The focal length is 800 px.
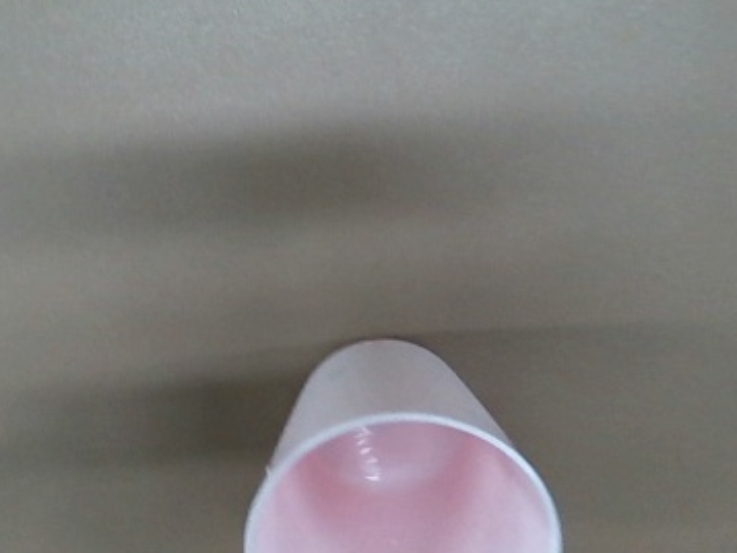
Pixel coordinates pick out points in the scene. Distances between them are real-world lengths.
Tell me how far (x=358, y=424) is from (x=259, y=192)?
0.296 ft

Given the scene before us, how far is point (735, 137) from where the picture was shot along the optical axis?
256 mm

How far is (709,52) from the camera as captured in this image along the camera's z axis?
0.249 meters

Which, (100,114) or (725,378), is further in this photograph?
(725,378)

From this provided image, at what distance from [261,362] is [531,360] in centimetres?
9.0

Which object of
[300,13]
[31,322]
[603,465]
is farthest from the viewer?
[603,465]

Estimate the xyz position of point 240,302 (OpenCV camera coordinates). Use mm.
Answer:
(-42, 8, 261)

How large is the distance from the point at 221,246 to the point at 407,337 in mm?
68

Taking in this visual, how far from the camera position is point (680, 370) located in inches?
10.88

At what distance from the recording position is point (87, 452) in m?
0.272

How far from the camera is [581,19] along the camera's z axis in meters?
0.244

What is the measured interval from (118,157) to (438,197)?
0.333ft

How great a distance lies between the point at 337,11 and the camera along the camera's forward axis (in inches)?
9.40

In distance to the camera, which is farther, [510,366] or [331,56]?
[510,366]

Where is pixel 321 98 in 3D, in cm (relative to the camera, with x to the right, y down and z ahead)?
(-1.5, -5.5, 24.5)

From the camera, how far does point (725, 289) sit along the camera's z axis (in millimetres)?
269

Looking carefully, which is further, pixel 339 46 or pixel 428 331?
pixel 428 331

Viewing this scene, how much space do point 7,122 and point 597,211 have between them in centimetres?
18.8

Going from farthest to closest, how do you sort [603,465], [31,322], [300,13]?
[603,465] > [31,322] > [300,13]

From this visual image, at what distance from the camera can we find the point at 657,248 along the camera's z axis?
264mm

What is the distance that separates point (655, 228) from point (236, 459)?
159mm

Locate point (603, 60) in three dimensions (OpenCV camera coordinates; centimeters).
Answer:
(7.0, -6.5, 24.8)

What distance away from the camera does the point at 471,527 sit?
249mm
